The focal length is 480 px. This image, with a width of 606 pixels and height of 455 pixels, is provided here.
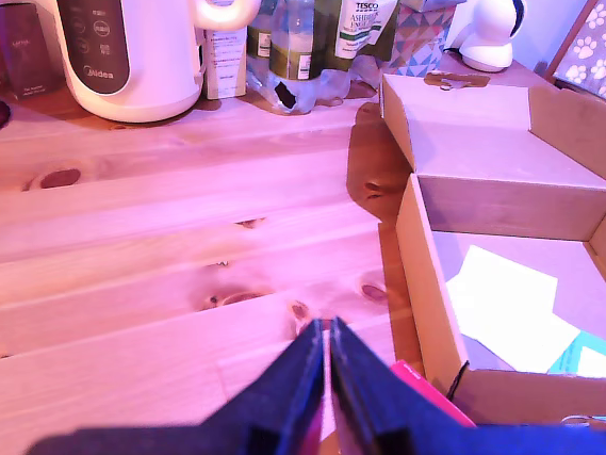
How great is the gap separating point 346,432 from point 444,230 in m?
0.387

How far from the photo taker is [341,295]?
0.391 m

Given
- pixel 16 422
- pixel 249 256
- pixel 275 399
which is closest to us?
pixel 275 399

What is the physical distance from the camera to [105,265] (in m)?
0.395

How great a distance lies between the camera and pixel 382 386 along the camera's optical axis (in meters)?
0.089

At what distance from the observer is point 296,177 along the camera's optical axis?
0.506 metres

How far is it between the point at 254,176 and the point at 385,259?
16.7cm

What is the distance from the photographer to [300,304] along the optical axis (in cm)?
38.1

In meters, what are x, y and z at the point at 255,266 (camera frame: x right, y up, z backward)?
(-0.041, -0.033, -0.407)

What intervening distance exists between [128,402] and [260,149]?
1.019 feet

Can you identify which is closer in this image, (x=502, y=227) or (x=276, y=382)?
(x=276, y=382)

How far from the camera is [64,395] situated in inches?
12.25

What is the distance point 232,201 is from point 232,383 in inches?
7.63

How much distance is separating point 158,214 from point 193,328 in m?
0.135

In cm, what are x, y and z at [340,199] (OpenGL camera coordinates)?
(3.8, 2.8, -48.4)

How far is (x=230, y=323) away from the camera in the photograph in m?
0.362

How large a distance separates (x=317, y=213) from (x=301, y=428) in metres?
0.384

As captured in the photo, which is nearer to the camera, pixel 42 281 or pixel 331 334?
pixel 331 334

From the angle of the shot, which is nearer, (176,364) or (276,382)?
(276,382)

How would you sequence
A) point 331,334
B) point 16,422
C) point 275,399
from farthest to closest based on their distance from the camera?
1. point 16,422
2. point 331,334
3. point 275,399

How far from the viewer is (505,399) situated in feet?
0.955

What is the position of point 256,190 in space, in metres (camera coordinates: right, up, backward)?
(-0.047, 0.038, -0.486)

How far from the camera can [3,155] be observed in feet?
1.614
